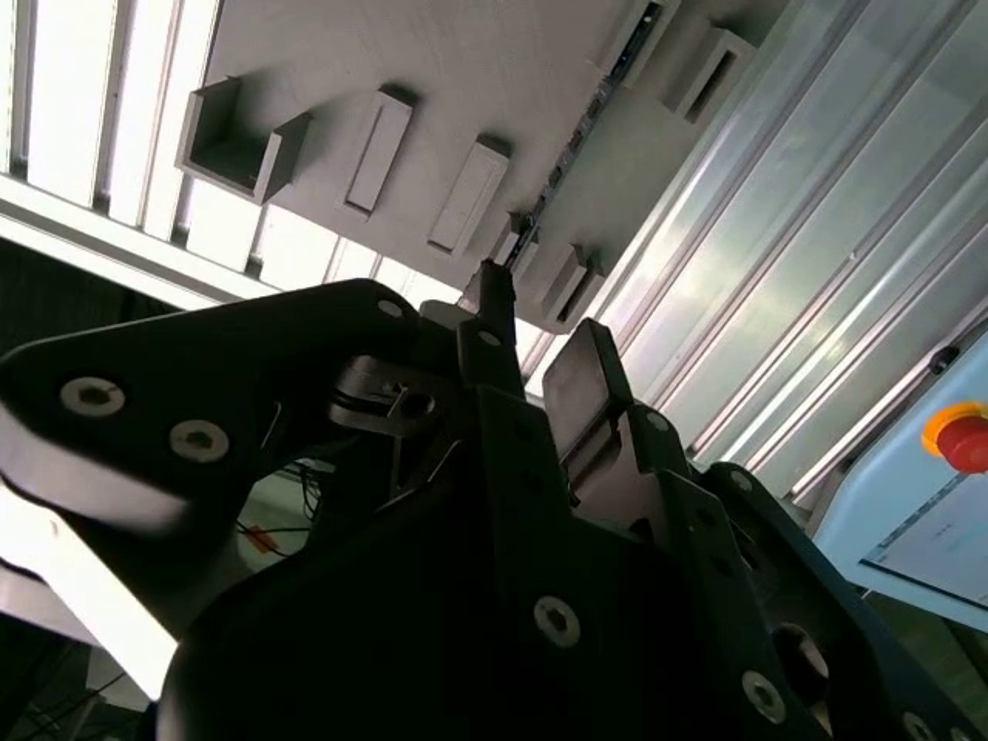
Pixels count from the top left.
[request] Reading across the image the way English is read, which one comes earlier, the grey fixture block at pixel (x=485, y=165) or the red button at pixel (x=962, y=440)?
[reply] The grey fixture block
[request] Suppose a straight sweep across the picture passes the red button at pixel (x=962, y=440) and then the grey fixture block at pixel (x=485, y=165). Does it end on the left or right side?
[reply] Left
